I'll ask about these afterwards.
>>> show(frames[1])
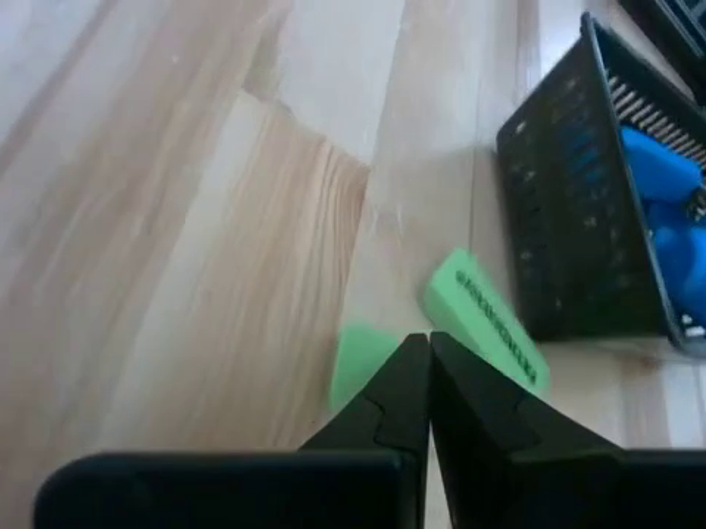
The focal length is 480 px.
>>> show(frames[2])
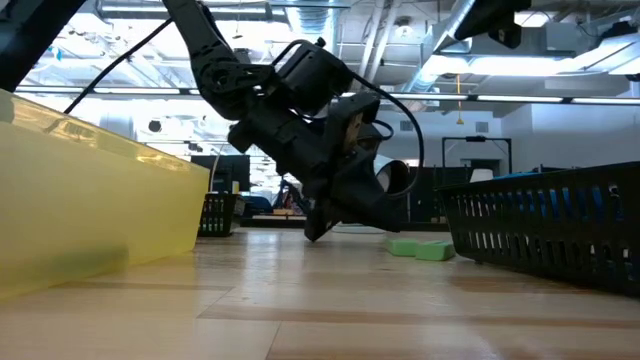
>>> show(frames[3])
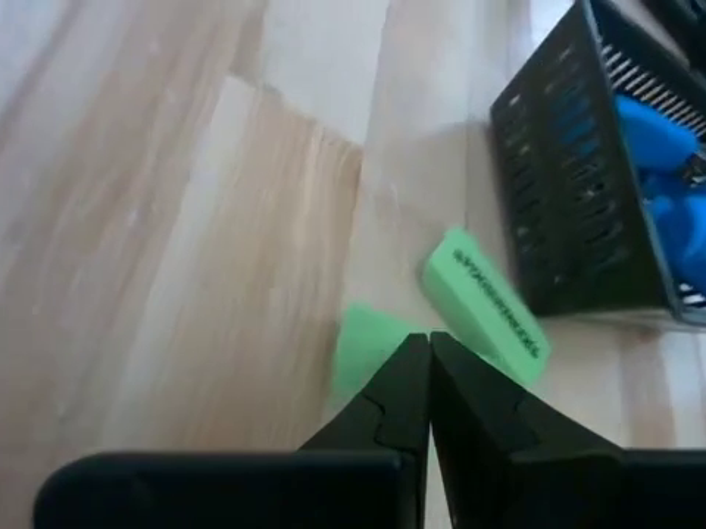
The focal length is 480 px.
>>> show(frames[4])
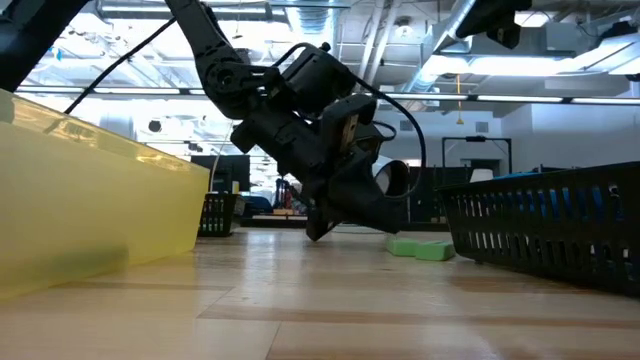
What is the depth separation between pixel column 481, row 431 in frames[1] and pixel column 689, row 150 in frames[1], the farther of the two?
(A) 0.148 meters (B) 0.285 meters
A

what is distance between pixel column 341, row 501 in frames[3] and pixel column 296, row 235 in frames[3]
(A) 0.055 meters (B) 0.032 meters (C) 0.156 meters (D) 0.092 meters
D

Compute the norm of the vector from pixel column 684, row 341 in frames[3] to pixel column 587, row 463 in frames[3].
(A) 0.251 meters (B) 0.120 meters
A

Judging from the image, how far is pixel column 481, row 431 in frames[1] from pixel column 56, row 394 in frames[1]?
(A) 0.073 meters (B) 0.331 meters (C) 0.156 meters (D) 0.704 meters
A

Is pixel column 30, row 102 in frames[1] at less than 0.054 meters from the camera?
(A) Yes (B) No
B

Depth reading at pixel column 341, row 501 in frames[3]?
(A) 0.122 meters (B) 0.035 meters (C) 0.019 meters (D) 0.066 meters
B

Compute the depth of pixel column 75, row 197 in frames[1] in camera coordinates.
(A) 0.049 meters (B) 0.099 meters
B

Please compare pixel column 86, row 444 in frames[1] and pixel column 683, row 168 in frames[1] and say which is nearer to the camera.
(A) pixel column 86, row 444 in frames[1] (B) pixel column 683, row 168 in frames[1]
A

